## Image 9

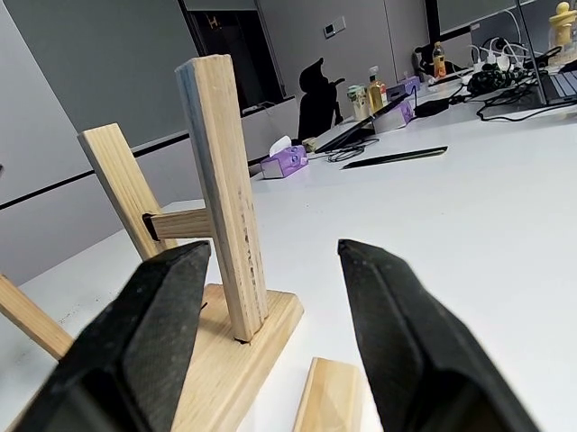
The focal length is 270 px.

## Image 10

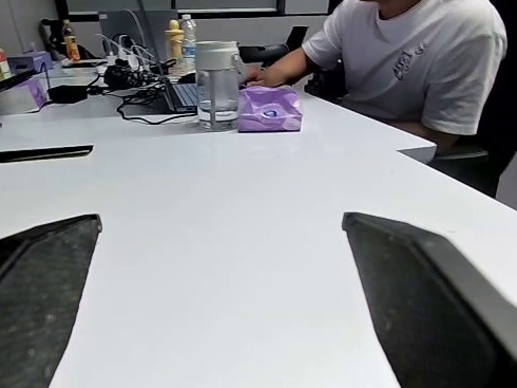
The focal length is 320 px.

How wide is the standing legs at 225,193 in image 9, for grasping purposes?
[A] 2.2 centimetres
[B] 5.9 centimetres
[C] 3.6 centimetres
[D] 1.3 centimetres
C
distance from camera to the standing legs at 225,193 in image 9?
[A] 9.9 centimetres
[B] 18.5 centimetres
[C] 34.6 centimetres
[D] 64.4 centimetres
B
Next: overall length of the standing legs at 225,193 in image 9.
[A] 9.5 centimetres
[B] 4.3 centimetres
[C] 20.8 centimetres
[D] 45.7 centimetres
C
